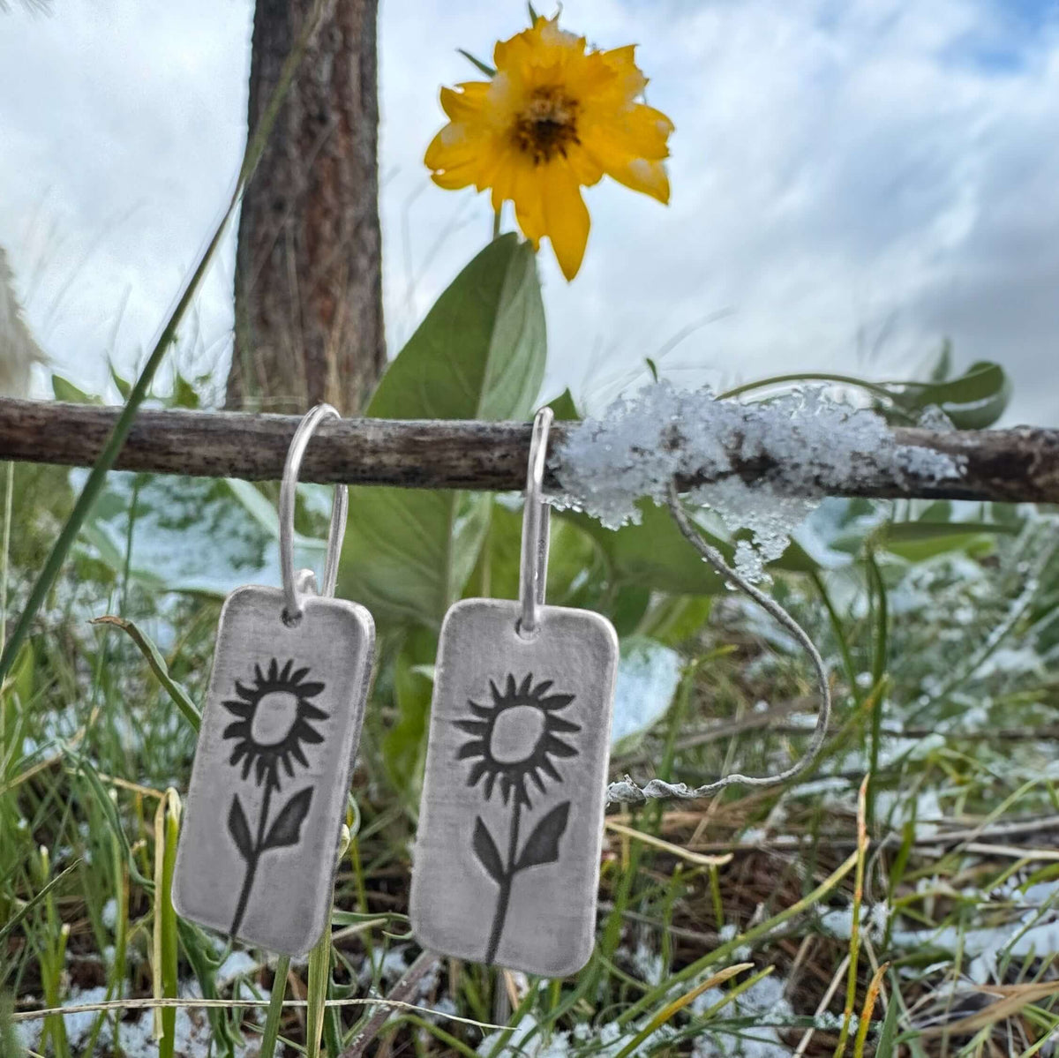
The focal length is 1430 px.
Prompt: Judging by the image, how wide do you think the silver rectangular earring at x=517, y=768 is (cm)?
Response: 1.2 centimeters

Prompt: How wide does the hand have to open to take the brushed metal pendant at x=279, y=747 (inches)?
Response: 0.4 inches

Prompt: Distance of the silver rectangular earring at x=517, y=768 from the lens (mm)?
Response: 99 millimeters

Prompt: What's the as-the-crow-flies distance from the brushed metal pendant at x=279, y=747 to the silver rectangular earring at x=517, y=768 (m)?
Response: 0.017 meters

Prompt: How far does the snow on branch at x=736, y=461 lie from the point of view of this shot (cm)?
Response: 10.9 centimeters

